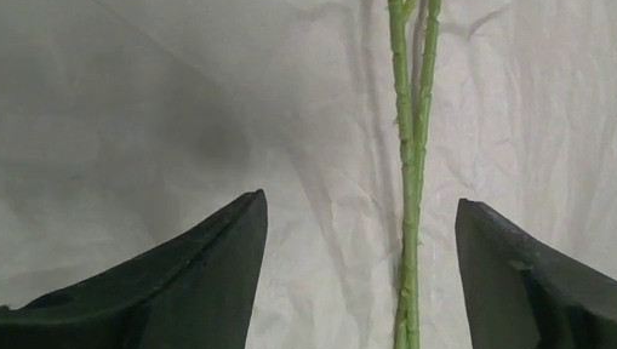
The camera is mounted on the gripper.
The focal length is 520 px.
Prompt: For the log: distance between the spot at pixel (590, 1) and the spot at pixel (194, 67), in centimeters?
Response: 19.2 cm

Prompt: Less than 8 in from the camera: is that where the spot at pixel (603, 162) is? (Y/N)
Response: N

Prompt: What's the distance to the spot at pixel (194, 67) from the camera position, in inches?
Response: 5.7 in

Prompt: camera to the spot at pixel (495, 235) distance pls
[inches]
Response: 4.2 in

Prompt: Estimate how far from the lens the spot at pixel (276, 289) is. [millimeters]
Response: 182 mm

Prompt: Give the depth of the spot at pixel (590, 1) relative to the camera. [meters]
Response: 0.229 m

